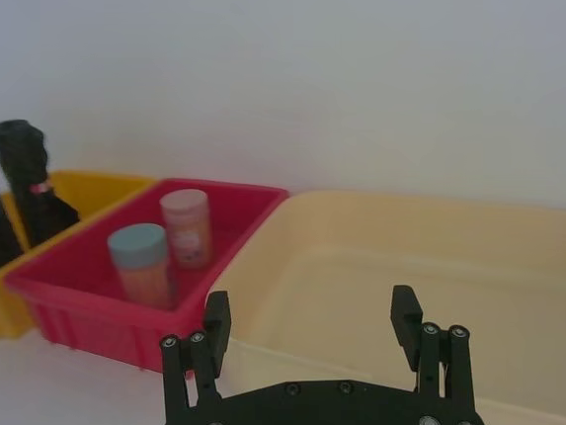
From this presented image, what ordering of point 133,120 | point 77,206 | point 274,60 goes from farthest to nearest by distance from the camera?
point 77,206 > point 133,120 > point 274,60

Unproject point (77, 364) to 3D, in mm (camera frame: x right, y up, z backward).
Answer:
(-175, -130, -334)

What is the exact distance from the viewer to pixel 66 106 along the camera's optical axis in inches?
21.39

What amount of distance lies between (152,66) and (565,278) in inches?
19.94

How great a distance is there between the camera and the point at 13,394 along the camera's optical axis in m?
0.310

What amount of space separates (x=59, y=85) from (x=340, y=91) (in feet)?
1.268

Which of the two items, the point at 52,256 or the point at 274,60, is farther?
the point at 274,60

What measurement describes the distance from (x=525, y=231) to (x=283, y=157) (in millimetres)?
272

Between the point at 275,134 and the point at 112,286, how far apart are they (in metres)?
0.248

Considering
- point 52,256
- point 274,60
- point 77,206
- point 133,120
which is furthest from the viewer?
point 77,206

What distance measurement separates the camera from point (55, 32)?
0.500 metres

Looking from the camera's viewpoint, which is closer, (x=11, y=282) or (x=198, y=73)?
(x=11, y=282)

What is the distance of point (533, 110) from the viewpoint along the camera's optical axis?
13.76 inches

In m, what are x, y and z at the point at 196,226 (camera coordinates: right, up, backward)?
(-0.093, -0.015, -0.422)

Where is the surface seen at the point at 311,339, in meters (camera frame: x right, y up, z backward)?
(0.026, -0.114, -0.347)

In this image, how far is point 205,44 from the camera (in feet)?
1.448

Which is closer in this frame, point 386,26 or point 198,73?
point 386,26

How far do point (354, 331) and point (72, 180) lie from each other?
448 millimetres

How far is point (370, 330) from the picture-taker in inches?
13.77

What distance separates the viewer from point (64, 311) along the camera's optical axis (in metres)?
0.319

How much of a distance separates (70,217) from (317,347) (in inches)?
14.17

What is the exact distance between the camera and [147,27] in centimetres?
45.6

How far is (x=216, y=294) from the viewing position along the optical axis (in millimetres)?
172
